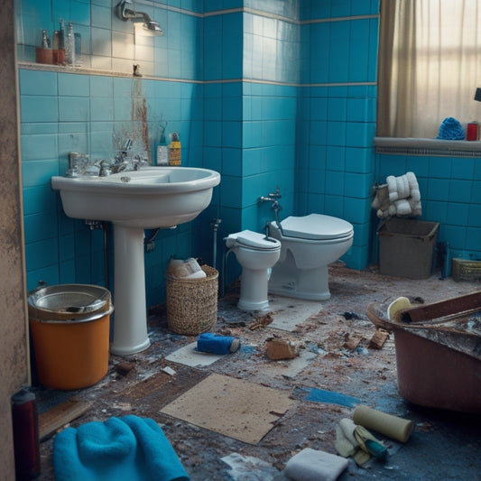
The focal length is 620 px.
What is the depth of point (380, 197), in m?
4.613
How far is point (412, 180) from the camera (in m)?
4.496
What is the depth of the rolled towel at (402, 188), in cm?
448.8
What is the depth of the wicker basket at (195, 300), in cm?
336.9
